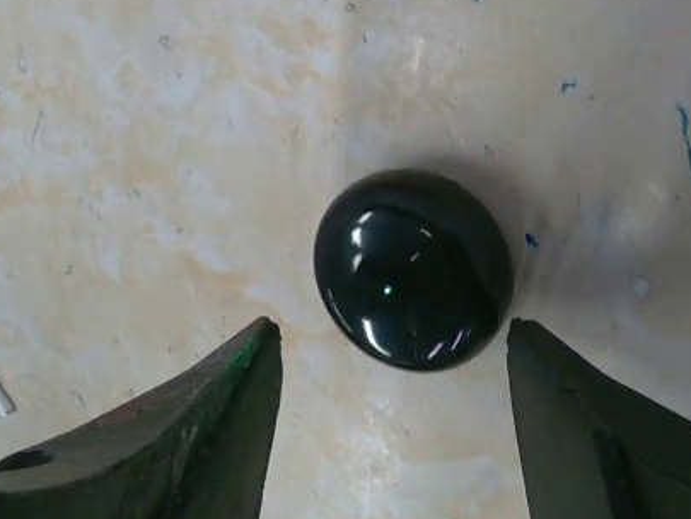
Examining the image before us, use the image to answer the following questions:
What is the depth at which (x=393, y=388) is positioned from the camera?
0.623 feet

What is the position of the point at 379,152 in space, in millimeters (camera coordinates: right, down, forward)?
(9, -27, 166)

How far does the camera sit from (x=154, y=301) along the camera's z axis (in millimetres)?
247

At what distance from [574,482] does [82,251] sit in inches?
8.66

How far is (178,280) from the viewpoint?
23.4 centimetres

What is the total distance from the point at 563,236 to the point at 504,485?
2.92 inches

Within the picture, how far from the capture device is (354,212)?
152 millimetres

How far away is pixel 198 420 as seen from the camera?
0.094 meters

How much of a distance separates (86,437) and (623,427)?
0.068 metres

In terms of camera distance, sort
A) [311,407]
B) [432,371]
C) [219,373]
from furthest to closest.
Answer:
[311,407], [432,371], [219,373]

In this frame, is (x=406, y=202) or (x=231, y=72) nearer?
(x=406, y=202)

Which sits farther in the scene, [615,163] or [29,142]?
[29,142]

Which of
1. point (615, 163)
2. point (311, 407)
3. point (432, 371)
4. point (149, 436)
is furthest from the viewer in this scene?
point (311, 407)

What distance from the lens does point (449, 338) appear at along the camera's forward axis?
0.485 ft

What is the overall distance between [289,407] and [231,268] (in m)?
0.048

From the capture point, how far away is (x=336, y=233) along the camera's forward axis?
0.513 ft

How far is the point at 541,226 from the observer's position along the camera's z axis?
0.146 metres

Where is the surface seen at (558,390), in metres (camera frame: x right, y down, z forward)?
(0.033, 0.020, 0.100)

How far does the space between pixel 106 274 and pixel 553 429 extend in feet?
0.651

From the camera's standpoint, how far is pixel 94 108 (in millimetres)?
231

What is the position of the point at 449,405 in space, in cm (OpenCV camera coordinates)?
(2.8, 3.9, 18.0)

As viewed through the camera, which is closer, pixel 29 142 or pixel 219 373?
pixel 219 373

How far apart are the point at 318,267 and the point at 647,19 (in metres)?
0.090
